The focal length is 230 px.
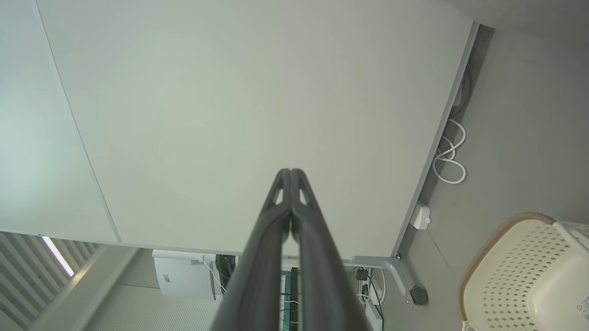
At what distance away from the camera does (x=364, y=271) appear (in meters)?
1.401

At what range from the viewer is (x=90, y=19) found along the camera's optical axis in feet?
1.841

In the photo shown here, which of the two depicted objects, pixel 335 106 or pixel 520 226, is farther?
pixel 335 106

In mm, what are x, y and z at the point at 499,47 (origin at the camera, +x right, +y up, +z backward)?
(545, 305, -561)

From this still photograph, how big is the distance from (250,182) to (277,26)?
0.495 meters

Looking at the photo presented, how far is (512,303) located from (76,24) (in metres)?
1.247

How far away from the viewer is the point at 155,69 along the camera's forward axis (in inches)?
24.61

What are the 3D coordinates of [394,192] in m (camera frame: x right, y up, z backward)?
(0.368, -0.108, -0.811)

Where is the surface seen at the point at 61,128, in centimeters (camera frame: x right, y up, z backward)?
(-76.5, 11.6, -70.9)

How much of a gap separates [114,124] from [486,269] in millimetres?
1045

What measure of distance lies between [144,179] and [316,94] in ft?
2.222

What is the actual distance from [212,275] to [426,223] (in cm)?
99.3

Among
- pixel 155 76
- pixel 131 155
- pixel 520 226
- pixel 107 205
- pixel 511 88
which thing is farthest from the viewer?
pixel 107 205

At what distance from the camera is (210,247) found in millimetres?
966

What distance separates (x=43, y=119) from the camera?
69.6 cm

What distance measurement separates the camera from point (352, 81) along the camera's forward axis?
24.89 inches

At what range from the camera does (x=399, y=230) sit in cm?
89.8

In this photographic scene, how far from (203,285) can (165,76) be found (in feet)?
3.425

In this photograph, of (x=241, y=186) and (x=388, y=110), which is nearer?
(x=388, y=110)

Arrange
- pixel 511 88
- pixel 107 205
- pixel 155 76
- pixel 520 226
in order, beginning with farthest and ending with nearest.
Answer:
pixel 107 205, pixel 155 76, pixel 511 88, pixel 520 226

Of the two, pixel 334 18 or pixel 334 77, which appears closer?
pixel 334 18

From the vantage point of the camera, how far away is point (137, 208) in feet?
2.865

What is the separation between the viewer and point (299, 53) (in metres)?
0.603
